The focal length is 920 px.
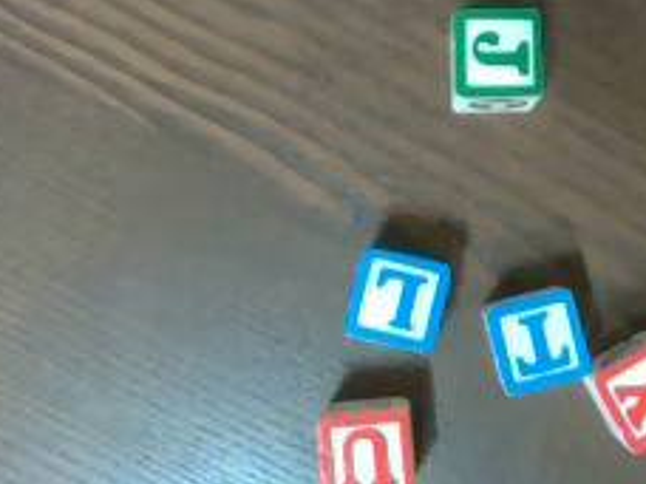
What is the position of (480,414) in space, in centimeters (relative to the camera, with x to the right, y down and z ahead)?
(5.8, 6.3, 33.2)

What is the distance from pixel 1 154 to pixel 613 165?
0.222 m

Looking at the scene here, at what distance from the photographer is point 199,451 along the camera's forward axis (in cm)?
34.3

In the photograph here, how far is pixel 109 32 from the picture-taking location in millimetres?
351

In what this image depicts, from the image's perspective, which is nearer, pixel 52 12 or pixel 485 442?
pixel 485 442

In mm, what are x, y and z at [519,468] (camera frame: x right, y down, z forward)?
(72, 83, 330)

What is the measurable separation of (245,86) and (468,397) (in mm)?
140

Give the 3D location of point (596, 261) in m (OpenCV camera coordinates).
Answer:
(0.101, 0.007, 0.328)

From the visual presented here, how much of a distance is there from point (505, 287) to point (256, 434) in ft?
0.342

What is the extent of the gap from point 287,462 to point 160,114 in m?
0.134

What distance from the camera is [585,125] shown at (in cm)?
33.0

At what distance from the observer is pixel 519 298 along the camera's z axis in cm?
30.4

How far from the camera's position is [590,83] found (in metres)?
0.330

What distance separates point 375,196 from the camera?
338mm

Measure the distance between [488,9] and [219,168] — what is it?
113mm

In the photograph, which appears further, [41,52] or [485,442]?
[41,52]

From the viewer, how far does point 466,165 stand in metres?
0.335

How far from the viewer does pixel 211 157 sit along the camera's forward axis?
34.5 centimetres

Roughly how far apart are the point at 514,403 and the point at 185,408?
11.8 cm

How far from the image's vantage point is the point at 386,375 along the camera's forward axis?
336 millimetres
